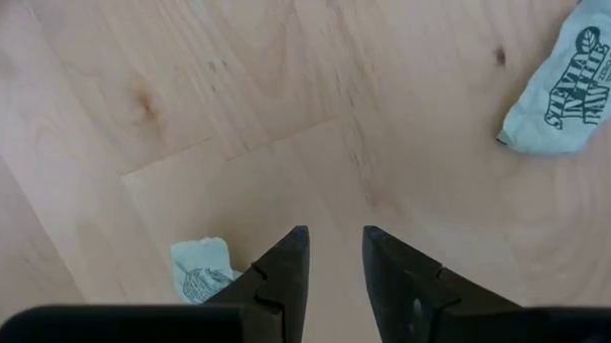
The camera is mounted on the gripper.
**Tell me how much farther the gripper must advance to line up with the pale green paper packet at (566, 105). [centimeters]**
2.9 cm

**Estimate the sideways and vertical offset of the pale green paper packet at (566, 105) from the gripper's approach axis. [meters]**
right: 0.088 m, up: 0.041 m

